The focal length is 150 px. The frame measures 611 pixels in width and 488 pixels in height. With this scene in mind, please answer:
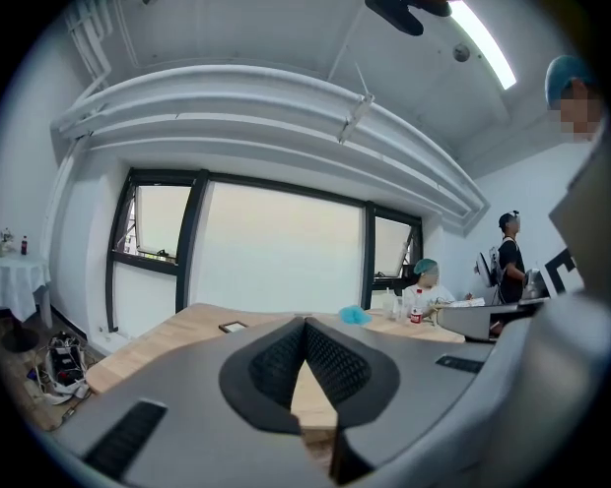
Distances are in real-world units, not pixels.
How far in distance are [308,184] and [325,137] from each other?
43.4cm

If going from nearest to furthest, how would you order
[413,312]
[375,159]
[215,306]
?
1. [413,312]
2. [215,306]
3. [375,159]

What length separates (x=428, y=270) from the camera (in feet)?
3.578

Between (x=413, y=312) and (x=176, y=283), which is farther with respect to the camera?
(x=176, y=283)

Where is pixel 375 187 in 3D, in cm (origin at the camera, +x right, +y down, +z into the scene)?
(63.5, -50.9, 122.0)

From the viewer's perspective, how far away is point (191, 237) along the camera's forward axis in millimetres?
1007

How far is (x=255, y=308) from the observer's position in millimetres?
1155

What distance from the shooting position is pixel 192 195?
1023 mm

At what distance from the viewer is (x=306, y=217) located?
136.8cm

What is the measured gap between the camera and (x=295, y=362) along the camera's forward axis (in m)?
0.088

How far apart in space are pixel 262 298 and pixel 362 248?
42.37 inches

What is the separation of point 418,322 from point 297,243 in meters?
1.053

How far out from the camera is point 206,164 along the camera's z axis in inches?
39.19

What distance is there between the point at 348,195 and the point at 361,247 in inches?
21.76

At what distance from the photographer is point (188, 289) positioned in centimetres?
99.7

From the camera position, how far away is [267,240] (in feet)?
4.086

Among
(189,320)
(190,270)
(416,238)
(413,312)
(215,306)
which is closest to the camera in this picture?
(189,320)

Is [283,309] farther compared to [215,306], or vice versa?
[283,309]

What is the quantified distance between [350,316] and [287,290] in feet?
2.035

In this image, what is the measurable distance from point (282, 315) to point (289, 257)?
545 mm

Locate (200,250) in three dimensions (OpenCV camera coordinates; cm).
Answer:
(-87.1, 5.6, 108.5)

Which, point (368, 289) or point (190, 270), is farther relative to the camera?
point (368, 289)

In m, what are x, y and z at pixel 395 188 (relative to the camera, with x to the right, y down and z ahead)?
(0.899, -0.552, 1.302)
